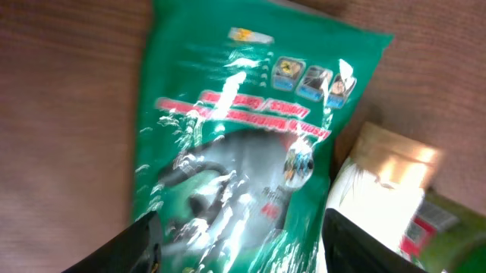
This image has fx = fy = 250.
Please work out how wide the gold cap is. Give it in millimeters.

28

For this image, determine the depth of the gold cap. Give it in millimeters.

147

